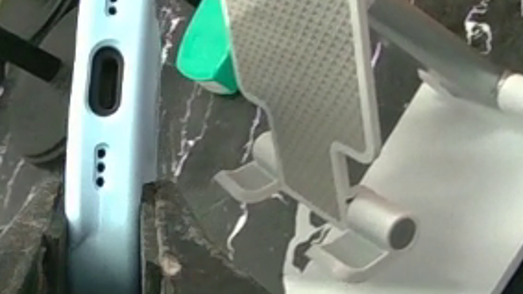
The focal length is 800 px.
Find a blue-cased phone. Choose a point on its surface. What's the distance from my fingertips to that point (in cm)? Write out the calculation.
Where the fingertips would meet: pixel (106, 196), depth: about 14.9 cm
Blue-cased phone: pixel (111, 124), depth: about 12.7 cm
Forward = object depth - fingertip depth = 12.7 - 14.9 = -2.2 cm
Right of the fingertips: about 0.2 cm
Down from the fingertips: about -1.4 cm
Straight-line distance = sqrt(forward^2 + right^2 + down^2) = sqrt((-2.2)^2 + 0.2^2 + (-1.4)^2) = 2.6 cm
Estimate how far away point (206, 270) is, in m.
0.098
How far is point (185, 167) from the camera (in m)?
0.380
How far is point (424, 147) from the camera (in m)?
0.269
